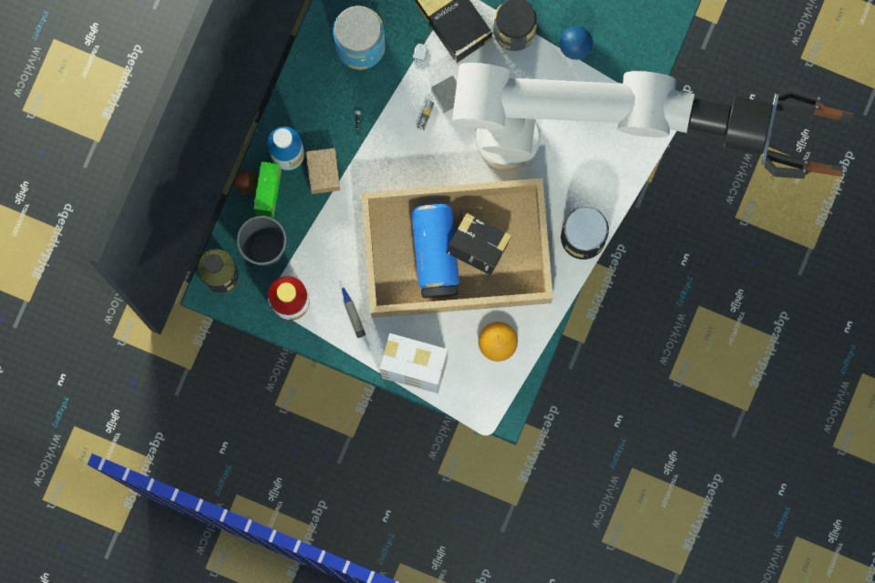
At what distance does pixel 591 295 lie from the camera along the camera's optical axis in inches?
234.44

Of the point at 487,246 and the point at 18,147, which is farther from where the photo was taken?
the point at 18,147

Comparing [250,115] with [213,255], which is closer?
[213,255]

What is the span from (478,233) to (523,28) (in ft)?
1.135

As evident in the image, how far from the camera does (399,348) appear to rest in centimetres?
496.4

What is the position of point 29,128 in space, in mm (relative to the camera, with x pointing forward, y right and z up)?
(5999, -792, 316)

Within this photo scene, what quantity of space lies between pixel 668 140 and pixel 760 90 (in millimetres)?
873

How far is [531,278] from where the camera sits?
16.877 feet

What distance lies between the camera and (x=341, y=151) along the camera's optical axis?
5.176m

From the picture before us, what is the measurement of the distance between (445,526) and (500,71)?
1.367 metres

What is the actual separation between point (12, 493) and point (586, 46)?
1534 mm

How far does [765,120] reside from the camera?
4.803 m

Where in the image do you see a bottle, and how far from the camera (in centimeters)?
(289, 298), 501.1 centimeters

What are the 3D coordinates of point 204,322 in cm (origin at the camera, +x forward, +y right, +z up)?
(595.2, -44.8, -5.9)

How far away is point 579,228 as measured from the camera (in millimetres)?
5043

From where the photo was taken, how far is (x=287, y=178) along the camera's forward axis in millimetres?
5171

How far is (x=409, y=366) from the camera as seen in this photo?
4960mm
